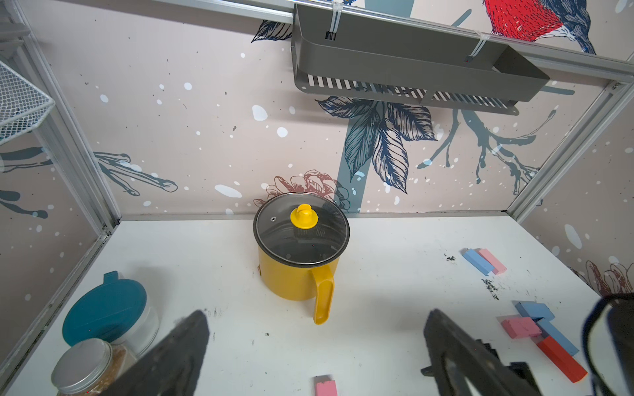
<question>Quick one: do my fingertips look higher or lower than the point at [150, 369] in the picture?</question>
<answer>higher</answer>
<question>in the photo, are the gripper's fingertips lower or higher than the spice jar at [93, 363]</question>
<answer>higher</answer>
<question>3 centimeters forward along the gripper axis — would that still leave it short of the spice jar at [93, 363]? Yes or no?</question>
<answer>yes</answer>
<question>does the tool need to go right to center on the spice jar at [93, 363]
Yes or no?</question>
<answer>no</answer>
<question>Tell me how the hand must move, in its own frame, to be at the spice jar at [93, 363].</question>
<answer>left: 22.4 centimeters / down: 15.7 centimeters / forward: 6.6 centimeters</answer>
